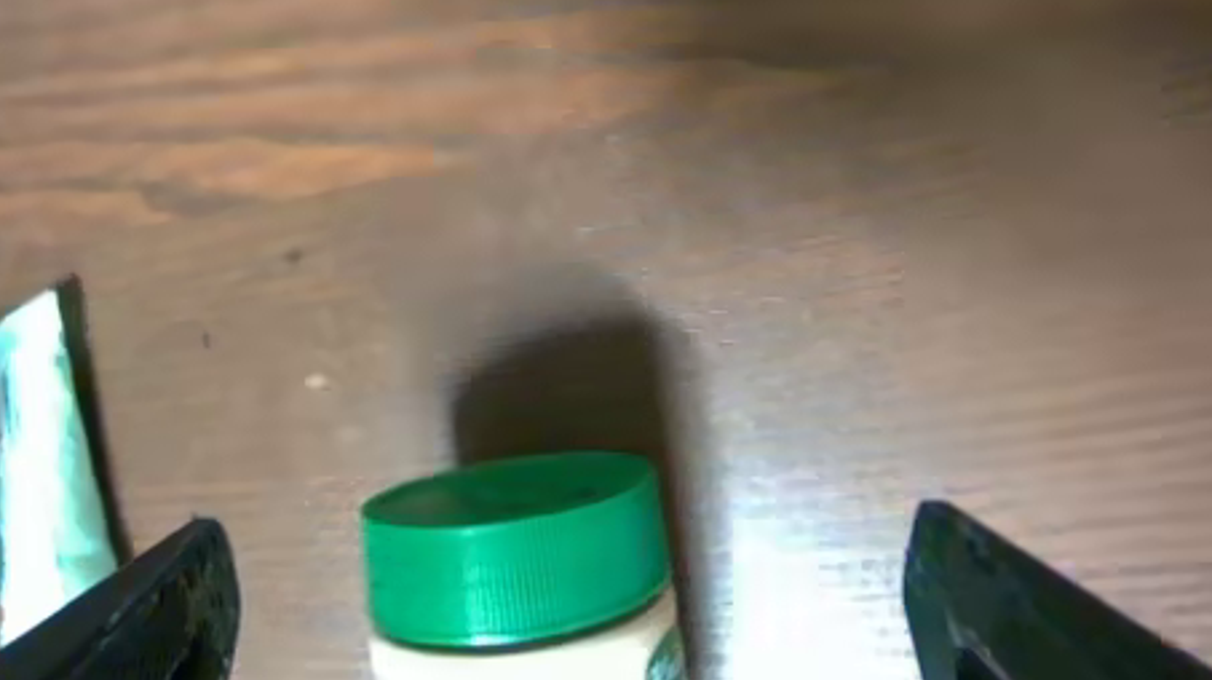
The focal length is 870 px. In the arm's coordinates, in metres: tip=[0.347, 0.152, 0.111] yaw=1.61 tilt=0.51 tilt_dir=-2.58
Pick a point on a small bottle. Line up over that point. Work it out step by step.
Small bottle: at (528, 662)
Where the gripper would land: (693, 417)
Offset right in the image ≈ -0.019 m
Offset up in the image ≈ -0.032 m
Image right, in the arm's axes = (cos(yaw), sin(yaw)) = (cos(1.61), sin(1.61)) = (-0.039, 0.999)
Image up, in the arm's axes = (-sin(yaw), cos(yaw)) = (-0.999, -0.039)
Move = offset right * image right + offset up * image up = -0.019 * (-0.039, 0.999) + (-0.032) * (-0.999, -0.039) = (0.033, -0.018) m
Target = tip + move = (0.347, 0.152) + (0.033, -0.018) = (0.380, 0.134) m
Distance to move = sqrt(0.033^2 + (-0.018)^2) = 0.038 m
Lined up before the move (within 0.02 m)? 0.038 >= 0.02, so no
